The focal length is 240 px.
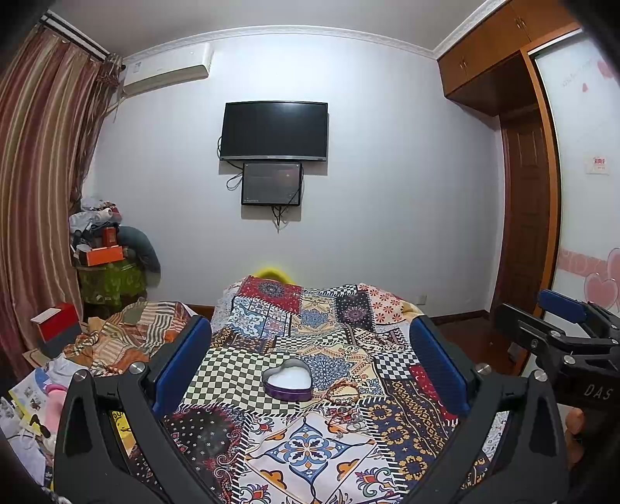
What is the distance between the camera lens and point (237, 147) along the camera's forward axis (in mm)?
1449

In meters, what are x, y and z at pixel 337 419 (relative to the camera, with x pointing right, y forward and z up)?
(0.043, 0.308, -0.270)

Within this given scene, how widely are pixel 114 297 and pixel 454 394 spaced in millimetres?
1735

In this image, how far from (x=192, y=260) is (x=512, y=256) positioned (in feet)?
8.71

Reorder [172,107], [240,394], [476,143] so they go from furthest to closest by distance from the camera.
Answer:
[476,143]
[172,107]
[240,394]

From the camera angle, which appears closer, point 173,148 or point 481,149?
point 173,148

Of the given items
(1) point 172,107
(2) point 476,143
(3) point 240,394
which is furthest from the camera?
(2) point 476,143

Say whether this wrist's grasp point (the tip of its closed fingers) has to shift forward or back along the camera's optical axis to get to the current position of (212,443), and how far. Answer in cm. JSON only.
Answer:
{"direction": "forward", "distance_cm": 11.4}

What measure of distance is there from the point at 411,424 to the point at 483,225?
2.11 meters

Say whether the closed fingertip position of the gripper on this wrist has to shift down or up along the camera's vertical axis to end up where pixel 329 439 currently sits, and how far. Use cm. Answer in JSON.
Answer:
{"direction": "down", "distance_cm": 23.6}

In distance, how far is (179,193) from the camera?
1.53 meters

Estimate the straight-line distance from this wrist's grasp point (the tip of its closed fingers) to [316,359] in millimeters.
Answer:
435

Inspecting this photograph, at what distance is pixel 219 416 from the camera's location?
30.2cm

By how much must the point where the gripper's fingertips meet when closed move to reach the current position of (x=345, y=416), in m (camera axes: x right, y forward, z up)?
(0.056, 0.184, -0.235)

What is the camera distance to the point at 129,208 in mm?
1493

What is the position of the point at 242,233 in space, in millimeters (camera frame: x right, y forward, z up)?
(-477, 1617, 113)

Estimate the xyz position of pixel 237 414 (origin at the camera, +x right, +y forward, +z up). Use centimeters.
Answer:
(-12.2, 31.5, -27.4)

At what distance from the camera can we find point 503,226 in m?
1.70

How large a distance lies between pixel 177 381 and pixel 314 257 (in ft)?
5.30

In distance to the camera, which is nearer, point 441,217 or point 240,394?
point 240,394

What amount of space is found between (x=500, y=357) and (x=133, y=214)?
3082 mm

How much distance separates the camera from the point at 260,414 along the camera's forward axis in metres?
0.34

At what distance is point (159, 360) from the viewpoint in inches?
2.83

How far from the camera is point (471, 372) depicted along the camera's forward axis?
63 mm

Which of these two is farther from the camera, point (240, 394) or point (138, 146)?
point (138, 146)

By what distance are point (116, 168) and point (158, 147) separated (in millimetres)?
477

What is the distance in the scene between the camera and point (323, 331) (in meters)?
0.73
